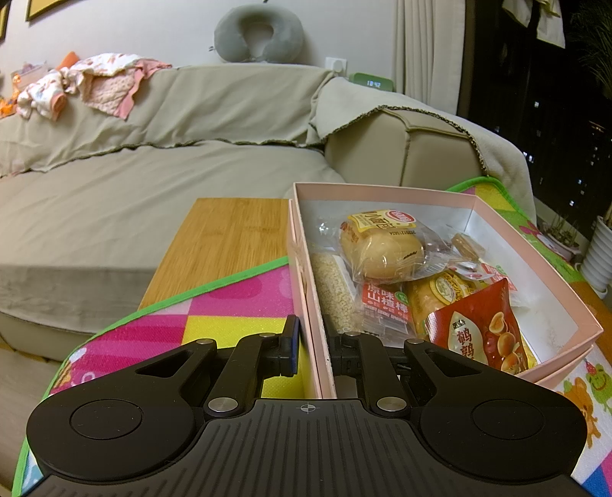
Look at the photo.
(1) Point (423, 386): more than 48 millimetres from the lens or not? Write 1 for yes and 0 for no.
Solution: 1
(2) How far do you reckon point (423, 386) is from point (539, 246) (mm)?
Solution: It's about 409 millimetres.
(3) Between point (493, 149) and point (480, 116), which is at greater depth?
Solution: Probably point (480, 116).
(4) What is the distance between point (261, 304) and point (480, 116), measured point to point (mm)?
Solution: Roughly 838 millimetres.
